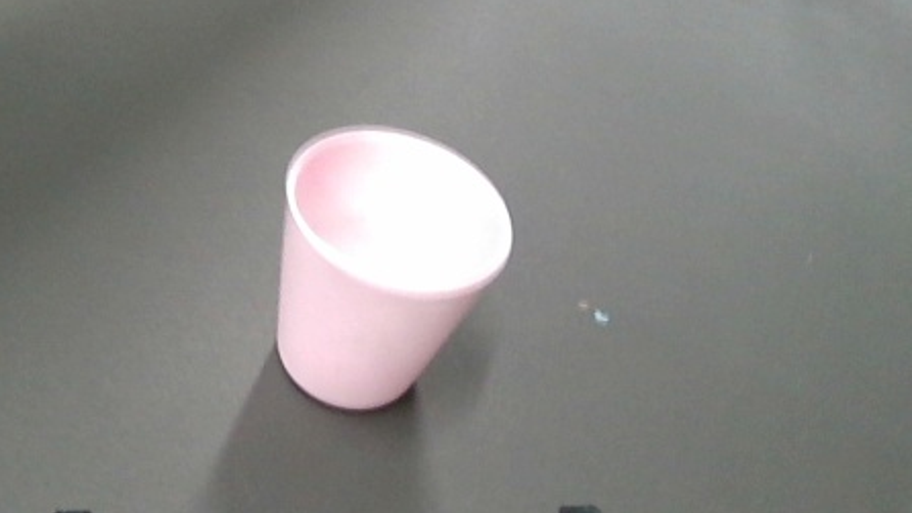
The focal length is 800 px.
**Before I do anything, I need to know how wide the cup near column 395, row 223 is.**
6.9 centimetres

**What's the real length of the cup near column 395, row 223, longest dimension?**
10.0 centimetres

